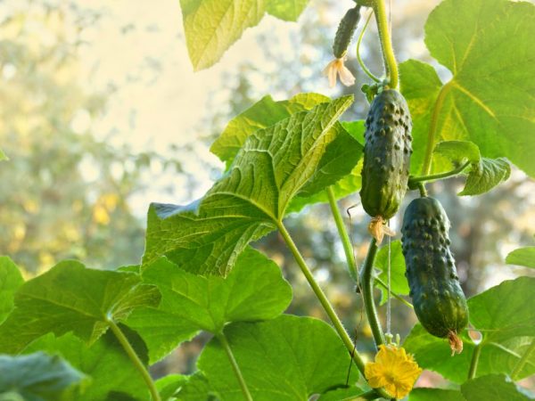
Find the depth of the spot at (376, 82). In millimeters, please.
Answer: 741 millimeters
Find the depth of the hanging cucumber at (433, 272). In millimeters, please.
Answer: 698 millimeters
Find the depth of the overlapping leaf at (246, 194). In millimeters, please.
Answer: 700 millimeters
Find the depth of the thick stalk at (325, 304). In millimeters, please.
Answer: 709 millimeters
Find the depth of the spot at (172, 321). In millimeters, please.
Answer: 803 millimeters
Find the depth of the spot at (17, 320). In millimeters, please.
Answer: 691 millimeters
